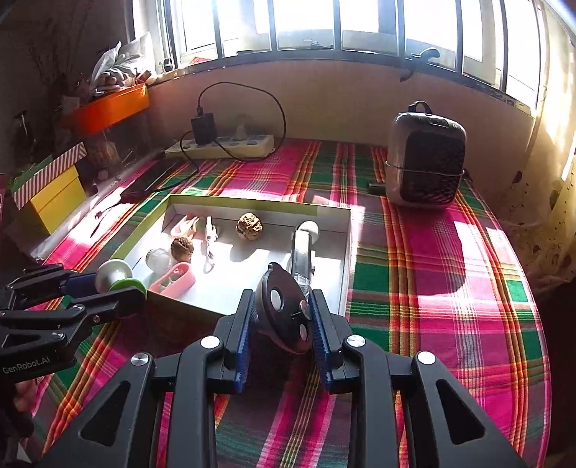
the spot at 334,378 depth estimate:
2.6 in.
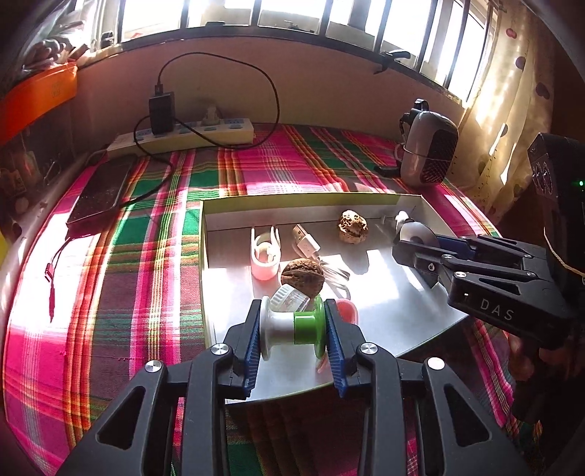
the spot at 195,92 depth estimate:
13.1 in.
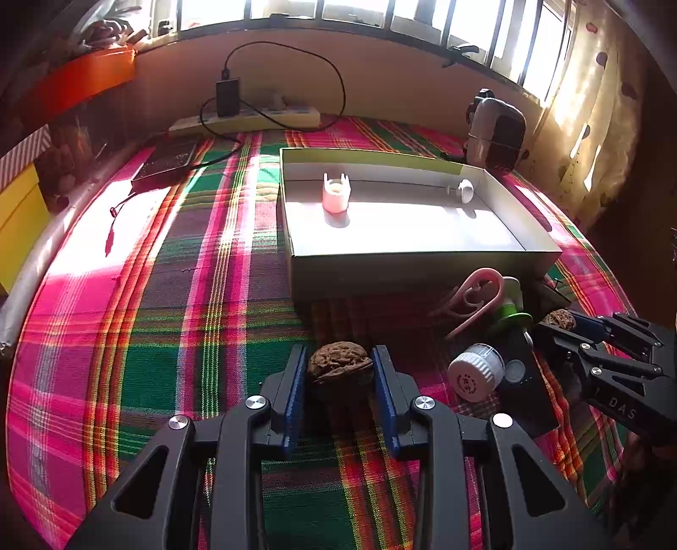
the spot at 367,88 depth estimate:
16.9 in.
